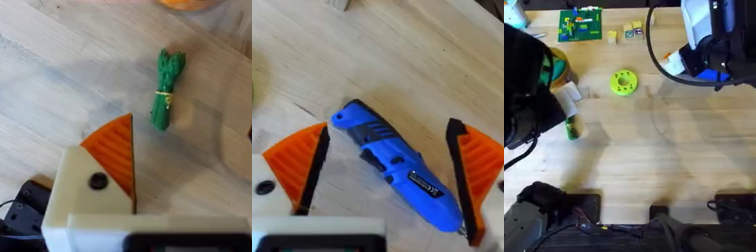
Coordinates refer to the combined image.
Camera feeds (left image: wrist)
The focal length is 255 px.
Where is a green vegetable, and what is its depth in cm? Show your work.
Position in the image: (166, 89)
Opposite edges: (160, 129), (172, 53)
Apparent size = sqrt((172 - 160)**2 + (129 - 53)**2) = 77 px
Actual size ~ 10.0 cm
Depth = focal length * actual size / apparent size = 255 * 10.0 / 77 = 33.1 cm
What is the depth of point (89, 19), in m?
0.34
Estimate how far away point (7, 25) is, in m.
0.33
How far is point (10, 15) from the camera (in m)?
0.33
